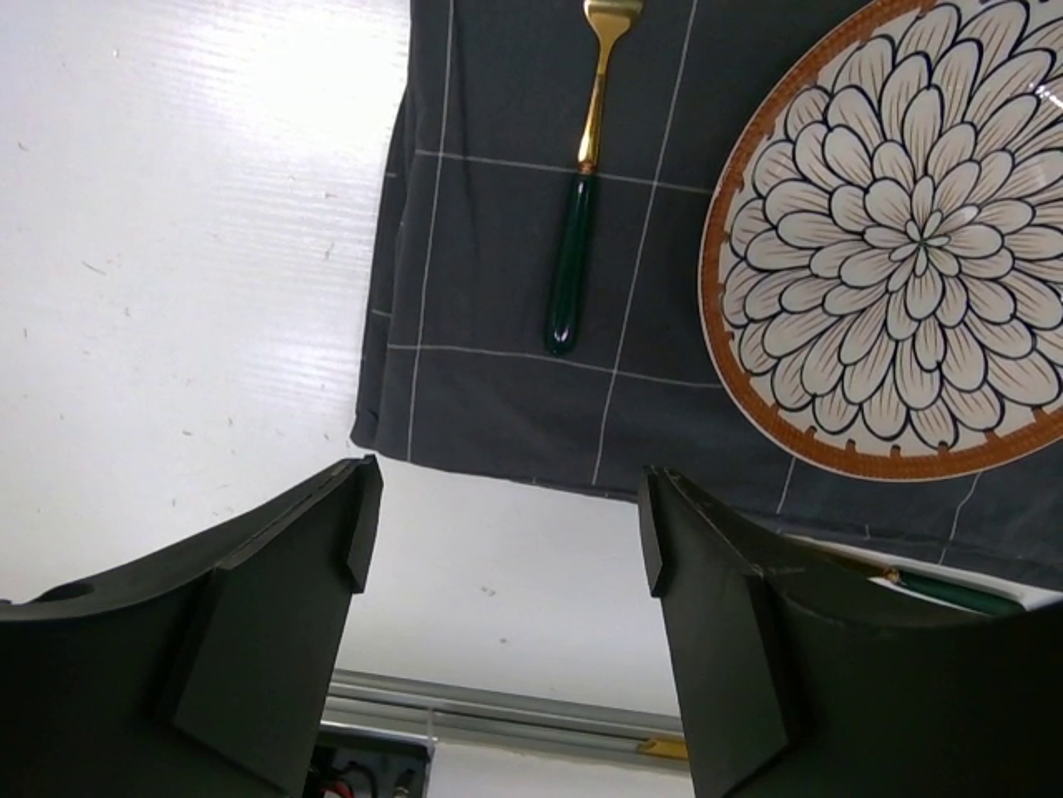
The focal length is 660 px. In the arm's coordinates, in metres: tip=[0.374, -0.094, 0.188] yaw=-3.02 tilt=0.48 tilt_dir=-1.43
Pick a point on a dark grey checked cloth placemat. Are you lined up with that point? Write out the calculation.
Dark grey checked cloth placemat: at (462, 391)
Spot straight below the gripper: (524, 299)
Gap right in the image: about -0.031 m
Gap up in the image: about -0.047 m
Image right, in the arm's axes = (cos(yaw), sin(yaw)) = (cos(-3.02), sin(-3.02)) = (-0.993, -0.121)
Image up, in the arm's axes = (-sin(yaw), cos(yaw)) = (0.121, -0.993)
Move = gap right * image right + gap up * image up = -0.031 * (-0.993, -0.121) + (-0.047) * (0.121, -0.993) = (0.025, 0.050) m
Target = tip + move = (0.374, -0.094) + (0.025, 0.050) = (0.399, -0.044) m
Distance to move = sqrt(0.025^2 + 0.050^2) = 0.056 m
Lined up (within 0.02 m)? 0.056 >= 0.02, so no
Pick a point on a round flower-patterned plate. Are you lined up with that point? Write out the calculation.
Round flower-patterned plate: at (884, 245)
Spot straight below the gripper: (524, 299)
Gap right in the image: about 0.158 m
Gap up in the image: about 0.028 m
Image right, in the arm's axes = (cos(yaw), sin(yaw)) = (cos(-3.02), sin(-3.02)) = (-0.993, -0.121)
Image up, in the arm's axes = (-sin(yaw), cos(yaw)) = (0.121, -0.993)
Move = gap right * image right + gap up * image up = 0.158 * (-0.993, -0.121) + 0.028 * (0.121, -0.993) = (-0.154, -0.047) m
Target = tip + move = (0.374, -0.094) + (-0.154, -0.047) = (0.220, -0.141) m
Distance to move = sqrt((-0.154)^2 + (-0.047)^2) = 0.161 m
Lined up (within 0.02 m)? 0.161 >= 0.02, so no
